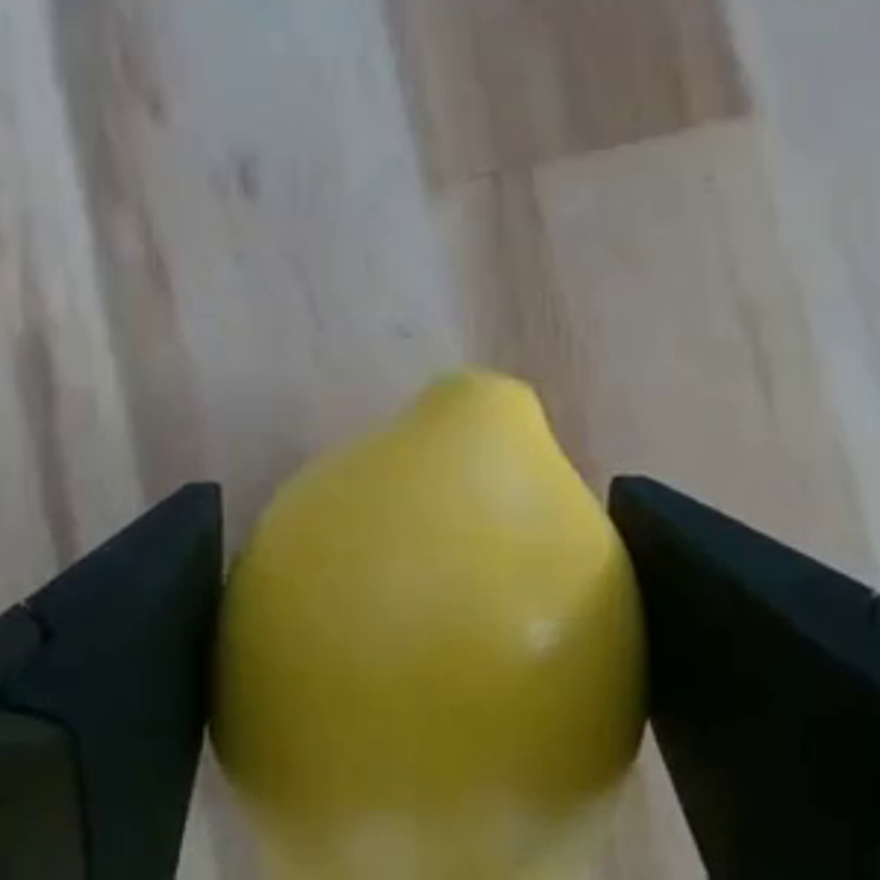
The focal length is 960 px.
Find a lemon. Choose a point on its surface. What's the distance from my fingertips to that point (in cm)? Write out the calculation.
Where the fingertips would meet: pixel (432, 513), depth: about 10.9 cm
Lemon: pixel (428, 640), depth: about 8.0 cm
Ahead = object depth - fingertip depth = 8.0 - 10.9 = -2.9 cm
Right of the fingertips: about -0.3 cm
Down from the fingertips: about 0.6 cm
Straight-line distance = sqrt(ahead^2 + right^2 + down^2) = sqrt((-2.9)^2 + (-0.3)^2 + 0.6^2) = 3.0 cm
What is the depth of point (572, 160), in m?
0.124
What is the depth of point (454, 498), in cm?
8.5
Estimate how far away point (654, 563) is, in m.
0.091
